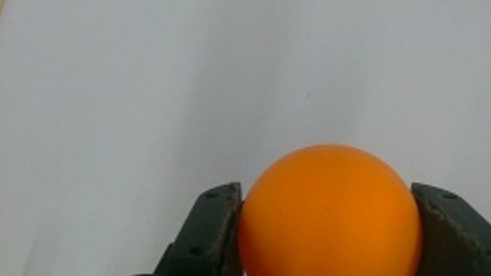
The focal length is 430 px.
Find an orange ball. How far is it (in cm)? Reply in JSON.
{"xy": [330, 233], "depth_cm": 7.5}
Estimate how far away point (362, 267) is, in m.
0.075
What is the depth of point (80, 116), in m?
0.299
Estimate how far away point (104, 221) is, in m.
0.287
